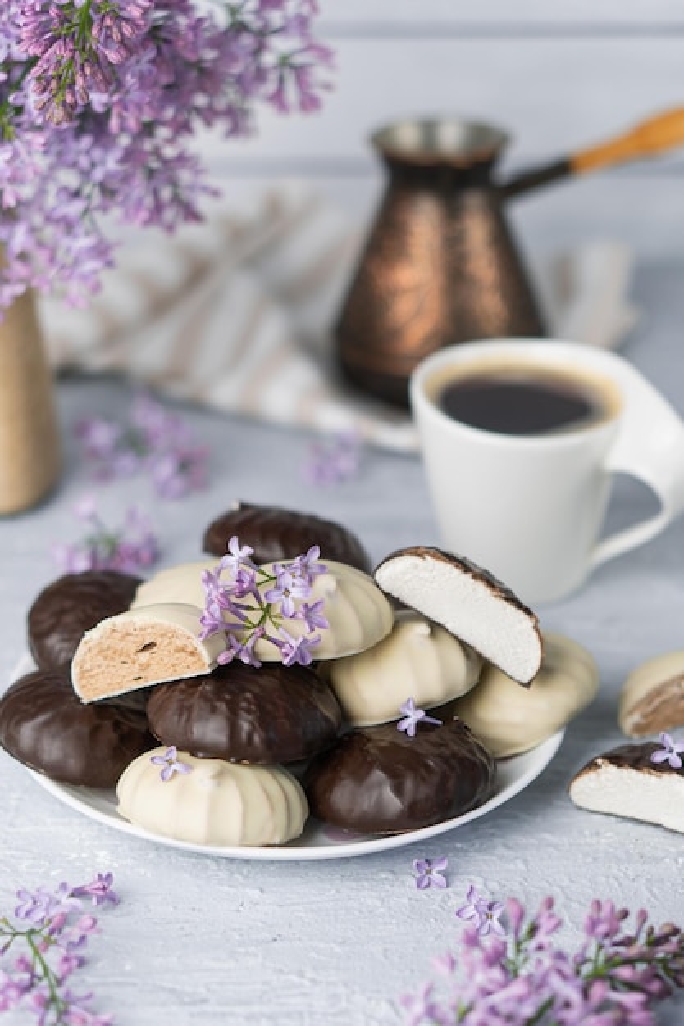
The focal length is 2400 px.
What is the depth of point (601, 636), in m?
0.885
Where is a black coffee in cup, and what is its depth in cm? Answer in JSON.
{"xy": [524, 400], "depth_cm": 92.0}
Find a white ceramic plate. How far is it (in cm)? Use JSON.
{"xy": [314, 835], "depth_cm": 74.8}
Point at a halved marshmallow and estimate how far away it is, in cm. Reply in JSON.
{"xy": [466, 607], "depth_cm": 76.2}
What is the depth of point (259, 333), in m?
1.080
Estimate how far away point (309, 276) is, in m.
1.155
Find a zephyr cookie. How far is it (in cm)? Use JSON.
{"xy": [246, 713], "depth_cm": 72.5}
